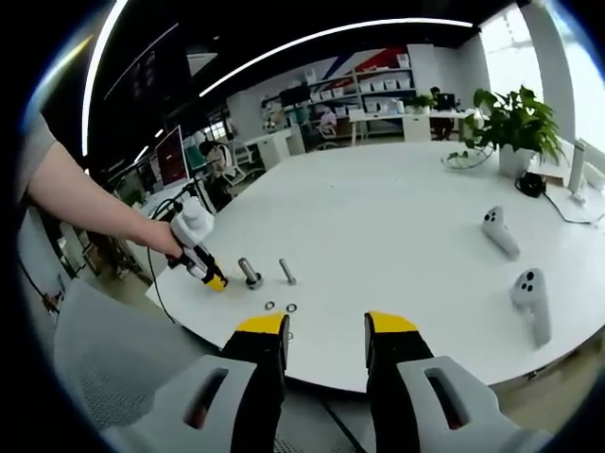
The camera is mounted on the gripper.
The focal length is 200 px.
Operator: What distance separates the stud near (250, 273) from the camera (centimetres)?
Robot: 36.7
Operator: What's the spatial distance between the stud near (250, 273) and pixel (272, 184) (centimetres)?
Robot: 61.8
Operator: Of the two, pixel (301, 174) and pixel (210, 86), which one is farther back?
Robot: pixel (210, 86)
